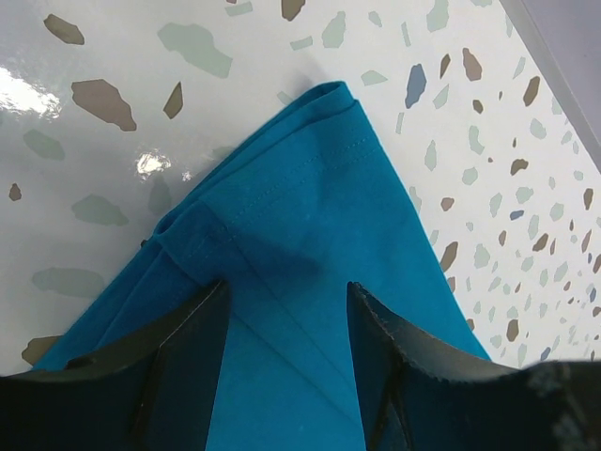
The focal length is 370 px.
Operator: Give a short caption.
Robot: Gripper over folded teal fabric
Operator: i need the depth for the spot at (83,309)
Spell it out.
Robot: Five inches.
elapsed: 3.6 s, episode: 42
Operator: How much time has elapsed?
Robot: 3.6 s
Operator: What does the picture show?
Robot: Two black gripper fingers are over a folded teal fabric item lying on a white surface with a speckled, terrazzo-like pattern.
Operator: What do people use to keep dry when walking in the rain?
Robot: An umbrella
